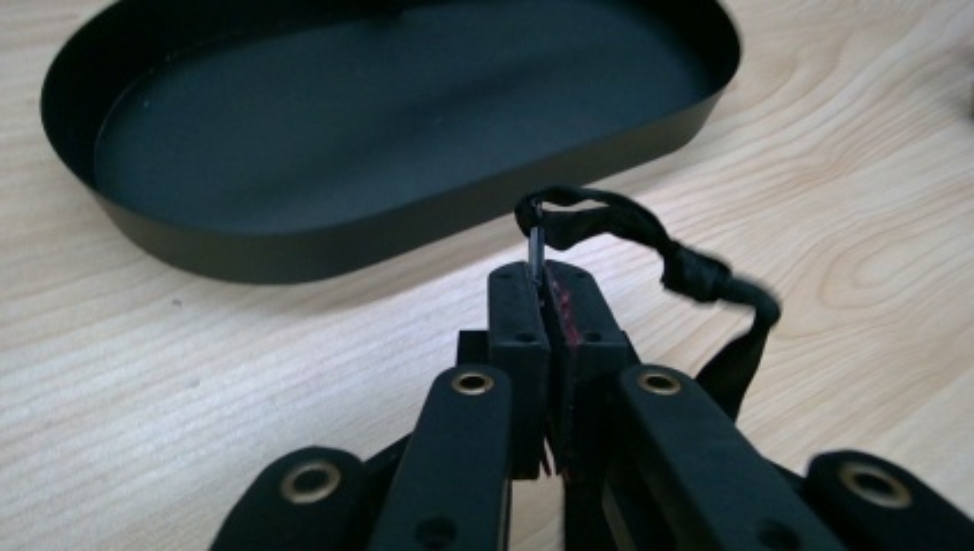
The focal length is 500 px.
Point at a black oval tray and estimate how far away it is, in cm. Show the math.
Location: (288, 134)
Edge pixels: (51, 141), (685, 141)
Size in pixels = 685 - 51 = 634 px
Actual size ~ 24.5 cm
Depth = focal length * actual size / size in pixels = 500 * 24.5 / 634 = 19.3 cm
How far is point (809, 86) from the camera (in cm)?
27.9
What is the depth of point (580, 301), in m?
0.091
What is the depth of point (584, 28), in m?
0.278
